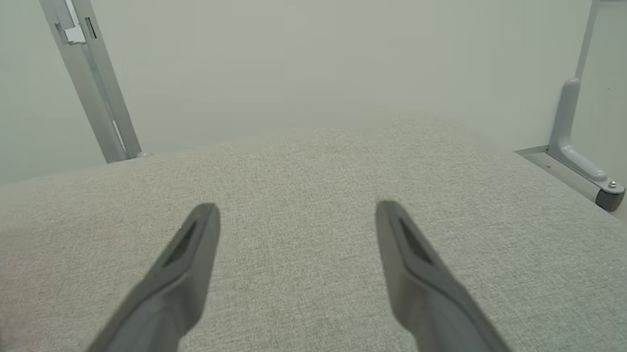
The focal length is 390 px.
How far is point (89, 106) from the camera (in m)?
0.737
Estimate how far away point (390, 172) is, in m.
0.373
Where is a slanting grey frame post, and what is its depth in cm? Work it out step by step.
Location: (86, 57)
Endpoints: (52, 32), (95, 17)
Apparent size = √((95 - 52)² + (32 - 17)²) = 46 px
Physical size ≈ 7.7 cm
Distance = focal length × physical size / apparent size = 390 × 7.7 / 46 = 65.3 cm
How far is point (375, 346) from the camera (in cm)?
22.0
